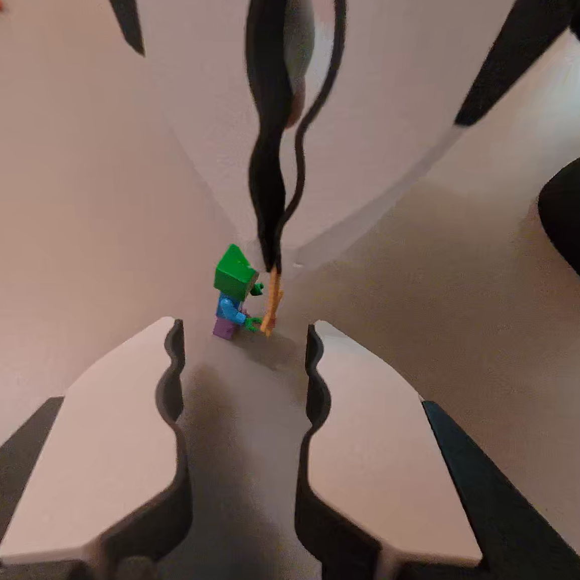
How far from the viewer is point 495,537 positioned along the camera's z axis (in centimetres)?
6.3

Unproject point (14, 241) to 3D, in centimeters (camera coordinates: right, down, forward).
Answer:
(-11.8, -2.0, 16.7)

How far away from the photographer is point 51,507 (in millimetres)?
58

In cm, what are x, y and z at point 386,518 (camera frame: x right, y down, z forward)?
(1.6, 3.8, 6.4)

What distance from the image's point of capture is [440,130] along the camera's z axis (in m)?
0.07

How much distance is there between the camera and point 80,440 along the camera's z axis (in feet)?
0.24

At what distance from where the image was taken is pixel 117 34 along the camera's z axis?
10.01 inches

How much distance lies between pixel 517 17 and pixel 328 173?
33 mm

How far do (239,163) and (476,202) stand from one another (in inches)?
7.54

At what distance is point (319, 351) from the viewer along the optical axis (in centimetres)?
11.1

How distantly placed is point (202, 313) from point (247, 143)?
97 mm

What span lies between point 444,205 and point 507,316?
68 millimetres

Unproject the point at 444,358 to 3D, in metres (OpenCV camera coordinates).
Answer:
(0.067, 0.032, 0.185)

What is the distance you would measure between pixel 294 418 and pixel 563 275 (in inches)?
6.54

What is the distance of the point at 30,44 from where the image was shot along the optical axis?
0.23 m

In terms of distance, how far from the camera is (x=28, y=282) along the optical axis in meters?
0.16

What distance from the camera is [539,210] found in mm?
249
